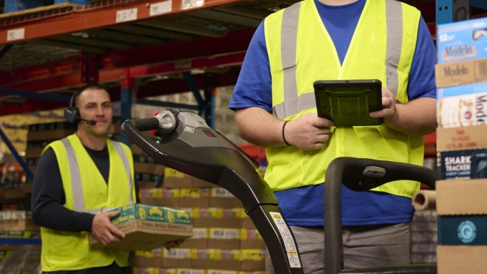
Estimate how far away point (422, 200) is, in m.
2.775
